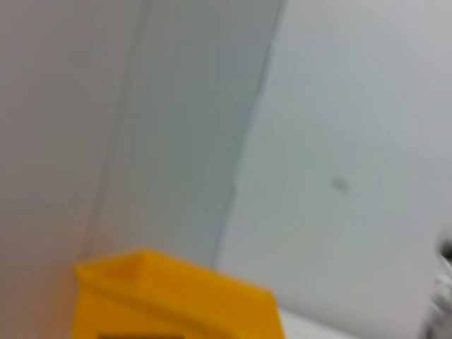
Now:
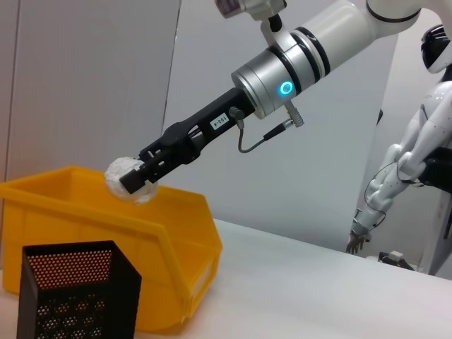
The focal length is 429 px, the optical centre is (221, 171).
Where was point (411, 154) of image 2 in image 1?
out of view
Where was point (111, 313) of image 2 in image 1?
out of view
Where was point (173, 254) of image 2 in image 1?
out of view
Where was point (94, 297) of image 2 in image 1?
out of view
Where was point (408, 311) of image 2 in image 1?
out of view
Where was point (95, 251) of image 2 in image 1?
out of view
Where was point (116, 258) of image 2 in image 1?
out of view
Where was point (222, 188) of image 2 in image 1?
[286, 279]
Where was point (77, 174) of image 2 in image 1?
[149, 259]
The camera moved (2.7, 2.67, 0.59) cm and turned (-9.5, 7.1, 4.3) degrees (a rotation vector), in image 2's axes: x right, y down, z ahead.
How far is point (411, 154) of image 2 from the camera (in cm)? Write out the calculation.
Match in image 1: out of view, so can't triangulate
Estimated depth ~ 183.3 cm
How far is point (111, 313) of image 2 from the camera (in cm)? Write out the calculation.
Match in image 1: out of view, so can't triangulate
Estimated depth ~ 31.1 cm
